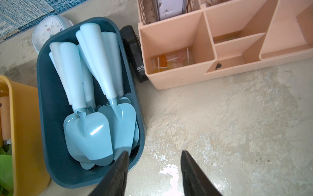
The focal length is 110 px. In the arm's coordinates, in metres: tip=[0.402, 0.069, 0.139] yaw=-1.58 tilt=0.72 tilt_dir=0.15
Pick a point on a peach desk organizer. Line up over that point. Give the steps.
Peach desk organizer: pixel (177, 76)
Spot straight below the gripper: (164, 141)
Gap right in the picture ≈ 0.025 m
Gap up in the picture ≈ 0.090 m
Picture right, in the arm's axes = (cos(yaw), sin(yaw)) = (cos(-1.58), sin(-1.58)) = (-0.009, -1.000)
Picture up, in the arm's axes = (-sin(yaw), cos(yaw)) = (1.000, -0.009)
Move = gap right * picture right + gap up * picture up = 0.025 * (-0.009, -1.000) + 0.090 * (1.000, -0.009) = (0.090, -0.026) m
Target = tip + move = (0.402, 0.069) + (0.090, -0.026) = (0.492, 0.043) m
Distance to move = sqrt(0.090^2 + (-0.026)^2) = 0.094 m
Already lined up (within 0.02 m)? 0.094 >= 0.02, so no
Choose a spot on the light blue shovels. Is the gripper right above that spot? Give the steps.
Light blue shovels: pixel (88, 132)
Spot straight below the gripper: (164, 141)
Gap right in the picture ≈ -0.113 m
Gap up in the picture ≈ 0.017 m
Picture right, in the arm's axes = (cos(yaw), sin(yaw)) = (cos(-1.58), sin(-1.58)) = (-0.009, -1.000)
Picture up, in the arm's axes = (-sin(yaw), cos(yaw)) = (1.000, -0.009)
Move = gap right * picture right + gap up * picture up = -0.113 * (-0.009, -1.000) + 0.017 * (1.000, -0.009) = (0.018, 0.113) m
Target = tip + move = (0.402, 0.069) + (0.018, 0.113) = (0.420, 0.182) m
Distance to move = sqrt(0.018^2 + 0.113^2) = 0.114 m
Lined up (within 0.02 m)? 0.114 >= 0.02, so no
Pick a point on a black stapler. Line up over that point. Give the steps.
Black stapler: pixel (133, 54)
Spot straight below the gripper: (164, 141)
Gap right in the picture ≈ -0.052 m
Gap up in the picture ≈ 0.150 m
Picture right, in the arm's axes = (cos(yaw), sin(yaw)) = (cos(-1.58), sin(-1.58)) = (-0.009, -1.000)
Picture up, in the arm's axes = (-sin(yaw), cos(yaw)) = (1.000, -0.009)
Move = gap right * picture right + gap up * picture up = -0.052 * (-0.009, -1.000) + 0.150 * (1.000, -0.009) = (0.150, 0.051) m
Target = tip + move = (0.402, 0.069) + (0.150, 0.051) = (0.552, 0.120) m
Distance to move = sqrt(0.150^2 + 0.051^2) = 0.158 m
Already lined up (within 0.02 m)? 0.158 >= 0.02, so no
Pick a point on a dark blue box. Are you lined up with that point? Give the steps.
Dark blue box: pixel (48, 101)
Spot straight below the gripper: (164, 141)
Gap right in the picture ≈ -0.204 m
Gap up in the picture ≈ 0.065 m
Picture right, in the arm's axes = (cos(yaw), sin(yaw)) = (cos(-1.58), sin(-1.58)) = (-0.009, -1.000)
Picture up, in the arm's axes = (-sin(yaw), cos(yaw)) = (1.000, -0.009)
Move = gap right * picture right + gap up * picture up = -0.204 * (-0.009, -1.000) + 0.065 * (1.000, -0.009) = (0.067, 0.203) m
Target = tip + move = (0.402, 0.069) + (0.067, 0.203) = (0.469, 0.272) m
Distance to move = sqrt(0.067^2 + 0.203^2) = 0.214 m
Lined up (within 0.02 m)? 0.214 >= 0.02, so no
